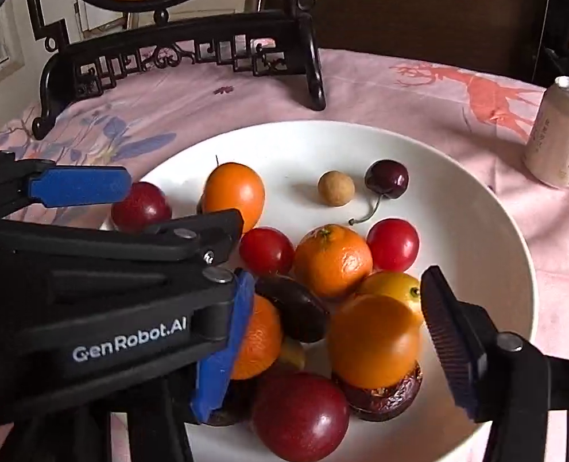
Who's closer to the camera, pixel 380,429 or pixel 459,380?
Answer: Pixel 459,380.
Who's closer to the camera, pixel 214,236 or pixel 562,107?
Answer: Pixel 214,236.
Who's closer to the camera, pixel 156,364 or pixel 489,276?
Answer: Pixel 156,364.
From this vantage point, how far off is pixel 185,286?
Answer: 3.0 in.
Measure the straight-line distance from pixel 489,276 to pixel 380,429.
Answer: 4.2 in.
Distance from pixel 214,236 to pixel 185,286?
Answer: 1.7 in.
